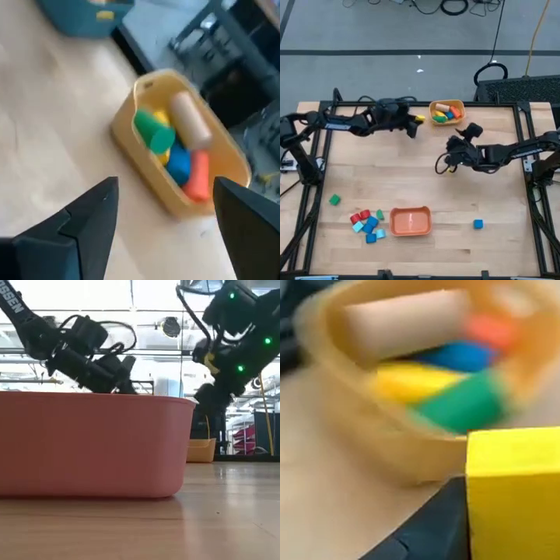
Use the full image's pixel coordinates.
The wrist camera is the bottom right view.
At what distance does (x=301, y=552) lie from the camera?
8.11 inches

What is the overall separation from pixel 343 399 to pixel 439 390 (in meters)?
0.047

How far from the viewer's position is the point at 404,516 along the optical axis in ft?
0.753

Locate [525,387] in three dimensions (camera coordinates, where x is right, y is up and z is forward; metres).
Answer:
(0.063, 0.019, 0.262)

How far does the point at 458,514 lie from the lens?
0.277 ft

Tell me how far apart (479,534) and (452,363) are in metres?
0.184

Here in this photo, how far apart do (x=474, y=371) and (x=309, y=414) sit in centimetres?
9.5

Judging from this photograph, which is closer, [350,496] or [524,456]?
[524,456]

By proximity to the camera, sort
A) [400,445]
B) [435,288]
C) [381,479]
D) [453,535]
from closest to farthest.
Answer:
[453,535] < [400,445] < [381,479] < [435,288]

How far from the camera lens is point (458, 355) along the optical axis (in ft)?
0.872

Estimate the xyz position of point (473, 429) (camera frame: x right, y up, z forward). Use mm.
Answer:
(27, -5, 224)

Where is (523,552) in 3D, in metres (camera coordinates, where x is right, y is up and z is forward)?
(0.021, -0.027, 0.088)

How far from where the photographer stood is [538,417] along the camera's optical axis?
0.300 metres

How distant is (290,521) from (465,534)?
0.144 meters

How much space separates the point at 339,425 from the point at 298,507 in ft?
0.160

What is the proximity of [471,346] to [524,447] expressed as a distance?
186 millimetres

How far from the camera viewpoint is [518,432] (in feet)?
0.351

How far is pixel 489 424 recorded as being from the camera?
22.9cm

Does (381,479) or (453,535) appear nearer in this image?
(453,535)

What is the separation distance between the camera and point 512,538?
8.7cm

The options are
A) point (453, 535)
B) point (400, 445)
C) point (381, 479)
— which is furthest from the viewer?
point (381, 479)

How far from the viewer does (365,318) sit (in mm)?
224

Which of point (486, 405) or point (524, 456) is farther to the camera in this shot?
point (486, 405)
